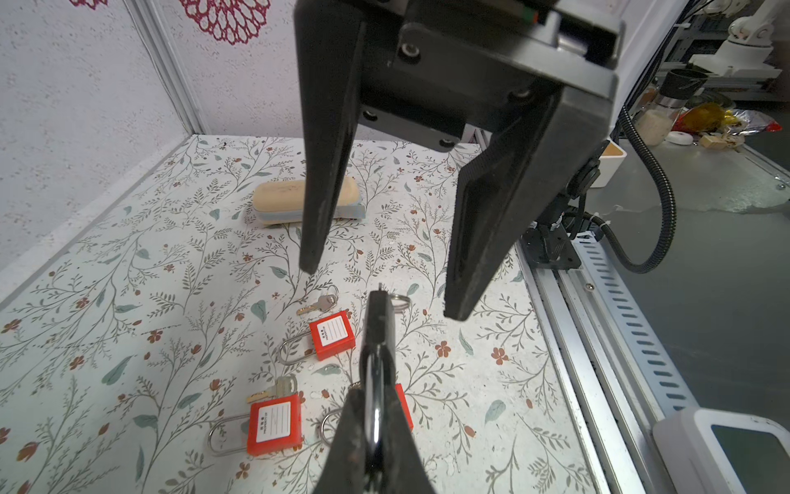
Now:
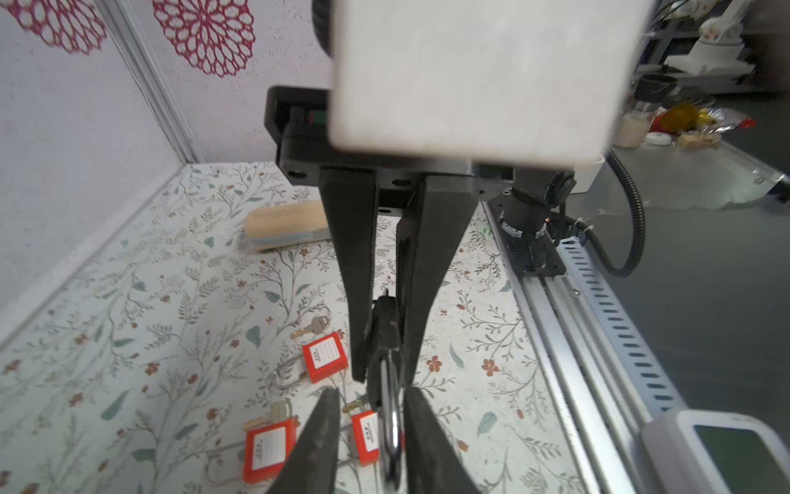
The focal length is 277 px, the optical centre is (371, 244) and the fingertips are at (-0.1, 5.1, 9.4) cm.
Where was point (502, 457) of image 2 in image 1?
[509, 445]
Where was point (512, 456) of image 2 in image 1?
[520, 445]
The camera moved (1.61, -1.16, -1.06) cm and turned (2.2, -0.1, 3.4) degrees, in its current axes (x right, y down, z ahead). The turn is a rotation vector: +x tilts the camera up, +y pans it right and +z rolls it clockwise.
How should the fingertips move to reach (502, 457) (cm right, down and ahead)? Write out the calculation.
Match in image 1: (509, 445)
Lens distortion: small
With the camera's turn undone = (509, 445) rotated by (-2.2, 0.1, -3.4) degrees = (526, 453)
Parallax in x = 526 - 502 = 24 px
Pixels from centre = 526 - 371 = 155 px
Depth = (focal length × move right - pixels from centre × move ahead) / parallax = (277 × 1.61 - 155 × (-1.06)) / 24 = (445.97 - (-164.3)) / 24 = 610.27 / 24 = 25.4 cm
Right of the camera ≈ 12.1 cm
Down from the camera ≈ 18.4 cm
From the fingertips = (right, down, depth) - fingertips = (12.1, 18.4, 25.4) - (-0.1, 5.1, 9.4) = (12.2, 13.3, 16.0) cm
Between the fingers? no
